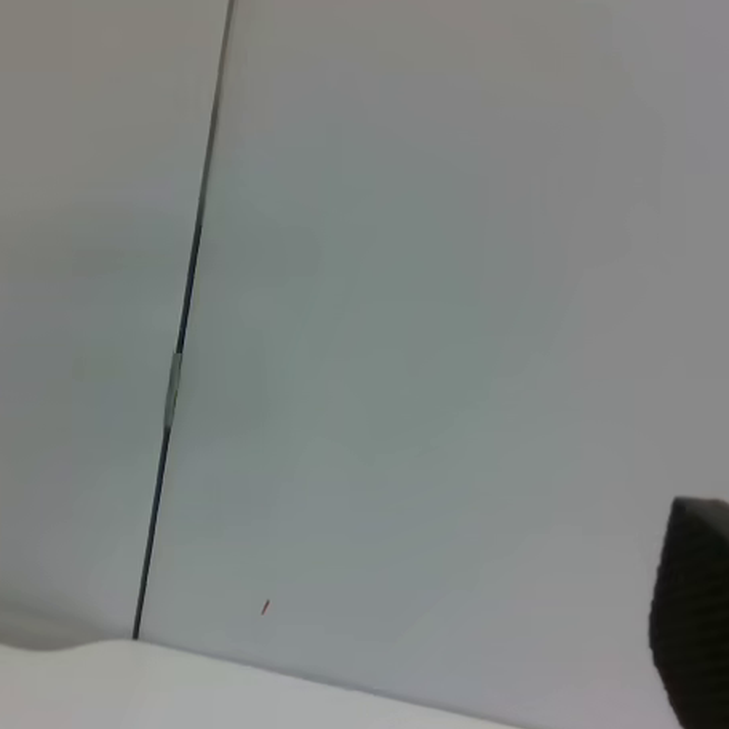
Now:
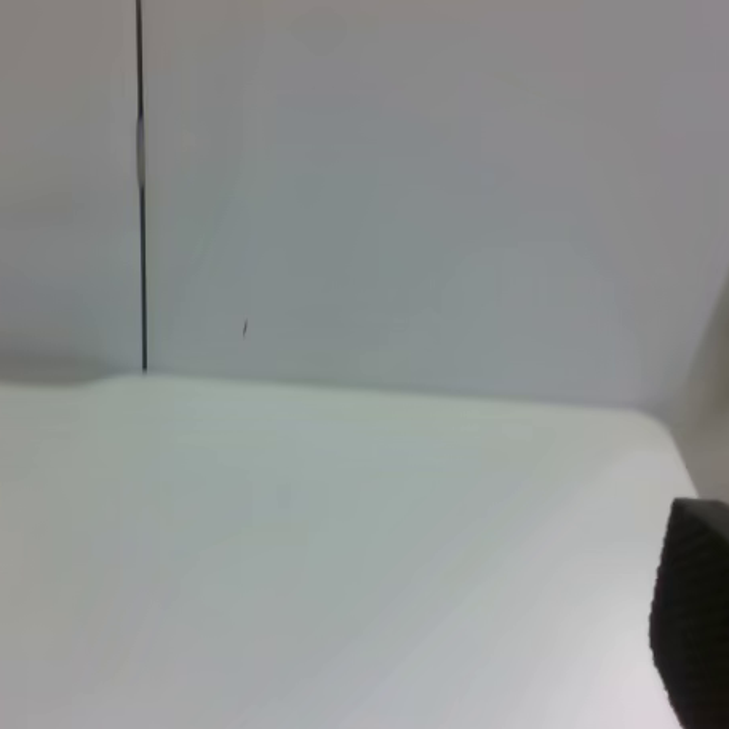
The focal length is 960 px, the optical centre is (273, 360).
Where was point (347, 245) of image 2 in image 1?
[405, 521]
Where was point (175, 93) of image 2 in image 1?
[221, 323]
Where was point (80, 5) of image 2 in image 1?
[122, 212]
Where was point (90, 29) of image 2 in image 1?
[129, 240]
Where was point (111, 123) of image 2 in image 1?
[138, 347]
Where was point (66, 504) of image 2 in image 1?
out of view
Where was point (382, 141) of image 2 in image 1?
[467, 412]
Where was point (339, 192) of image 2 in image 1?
[405, 461]
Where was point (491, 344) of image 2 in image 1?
[567, 660]
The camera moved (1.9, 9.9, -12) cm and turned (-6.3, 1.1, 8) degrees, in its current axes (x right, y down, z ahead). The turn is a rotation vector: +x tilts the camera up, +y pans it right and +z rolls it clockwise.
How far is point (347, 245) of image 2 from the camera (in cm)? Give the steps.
Match in image 1: (405, 521)
Lens distortion: small
Corrected for the turn = (405, 521) rotated by (6.3, -1.1, -8) degrees = (398, 396)
Parallax in y = 396 - 245 = 151 px
Pixels from centre = 396 - 360 = 36 px
Depth = (focal length * move down - pixels from centre * move ahead) / parallax = (960 * 9.9 - 36 * (-12)) / 151 = (9504 - (-432)) / 151 = 9936 / 151 = 65.8 cm
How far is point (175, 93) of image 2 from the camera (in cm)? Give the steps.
Match in image 1: (221, 323)
Lens distortion: small
Corrected for the turn = (221, 323) rotated by (6.3, -1.1, -8) degrees = (190, 226)
Parallax in y = 226 - 93 = 133 px
Pixels from centre = 226 - 360 = -134 px
Depth = (focal length * move down - pixels from centre * move ahead) / parallax = (960 * 9.9 - (-134) * (-12)) / 133 = (9504 - 1608) / 133 = 7896 / 133 = 59.4 cm
